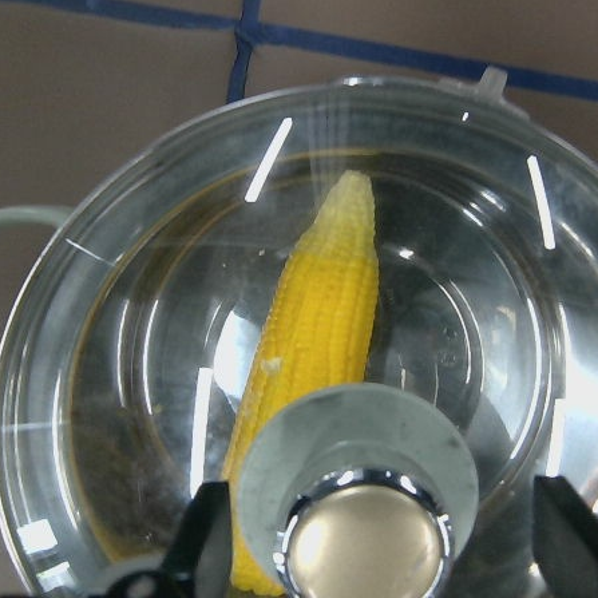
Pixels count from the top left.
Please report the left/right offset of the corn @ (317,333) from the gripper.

left: 18 millimetres

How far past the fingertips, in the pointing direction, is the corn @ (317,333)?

approximately 89 millimetres

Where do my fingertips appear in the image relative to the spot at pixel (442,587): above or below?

above

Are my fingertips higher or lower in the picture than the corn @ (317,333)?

lower

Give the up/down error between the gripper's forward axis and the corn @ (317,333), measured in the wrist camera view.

up: 25 millimetres

